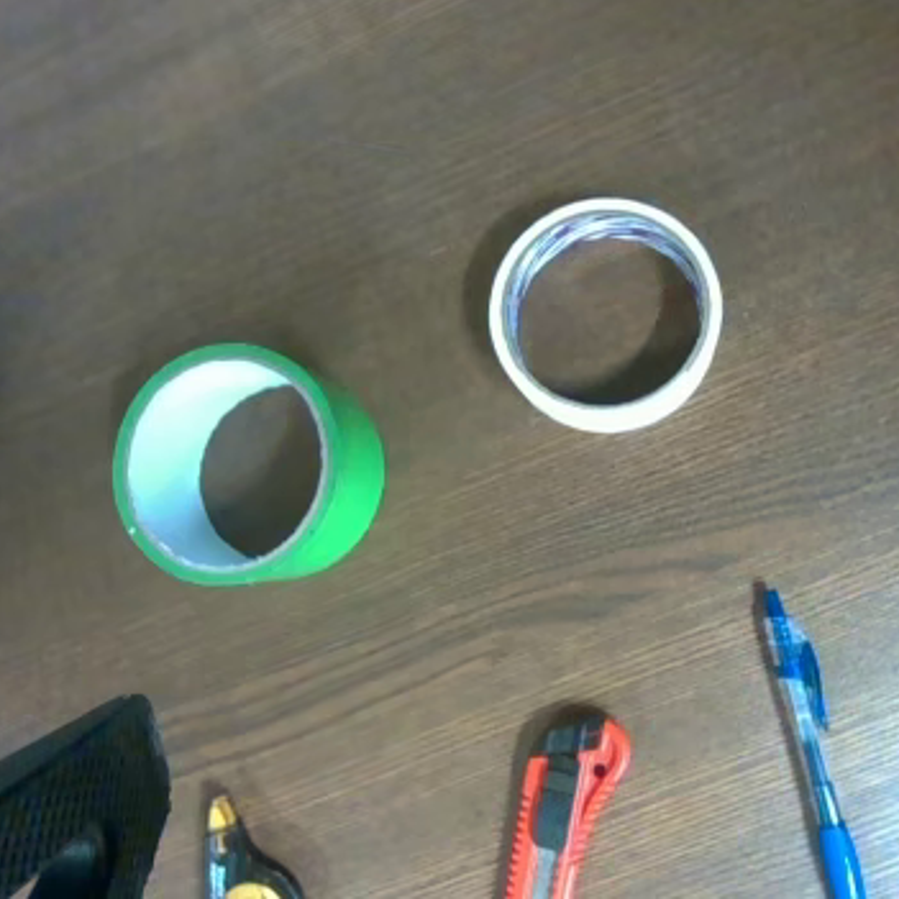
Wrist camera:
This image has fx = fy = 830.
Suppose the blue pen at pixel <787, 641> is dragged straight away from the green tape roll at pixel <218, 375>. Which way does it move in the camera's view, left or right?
right

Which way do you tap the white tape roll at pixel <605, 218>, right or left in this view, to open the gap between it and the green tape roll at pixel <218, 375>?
right

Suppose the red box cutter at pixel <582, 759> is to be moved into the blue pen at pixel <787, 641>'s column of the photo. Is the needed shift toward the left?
no

